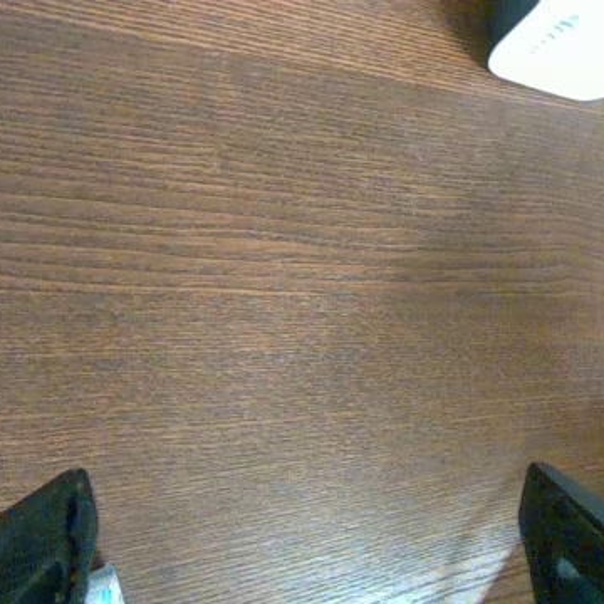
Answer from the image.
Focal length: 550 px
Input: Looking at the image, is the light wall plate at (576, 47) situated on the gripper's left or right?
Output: right
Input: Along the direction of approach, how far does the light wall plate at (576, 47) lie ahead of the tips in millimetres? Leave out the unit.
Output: 224
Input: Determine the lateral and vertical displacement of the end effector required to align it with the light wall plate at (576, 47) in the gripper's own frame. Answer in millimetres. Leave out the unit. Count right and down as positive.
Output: [131, -68]
